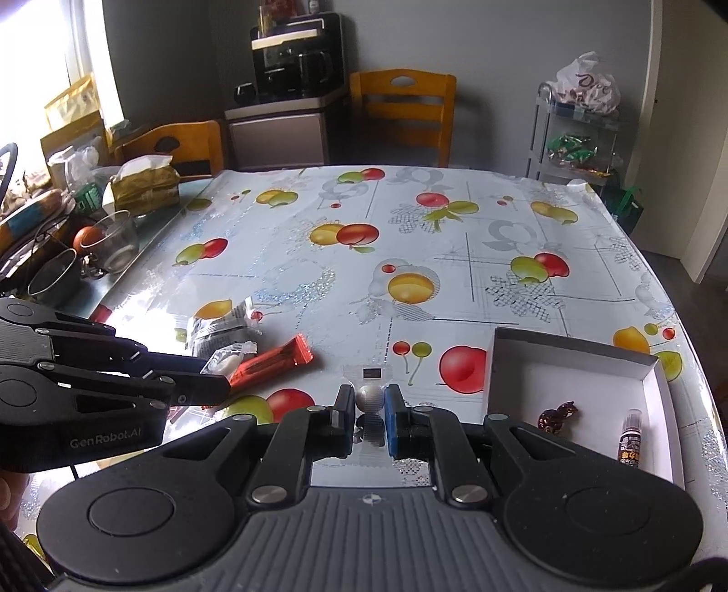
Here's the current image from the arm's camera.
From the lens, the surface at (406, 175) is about 62 cm away.
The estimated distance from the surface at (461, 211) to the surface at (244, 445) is 51 cm.
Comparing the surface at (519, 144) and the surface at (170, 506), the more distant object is the surface at (519, 144).
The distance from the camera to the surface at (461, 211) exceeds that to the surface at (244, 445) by 44 cm.
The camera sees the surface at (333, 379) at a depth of 31 cm.
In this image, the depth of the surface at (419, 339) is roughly 34 cm.
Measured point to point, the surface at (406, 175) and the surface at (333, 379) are 46 cm apart.
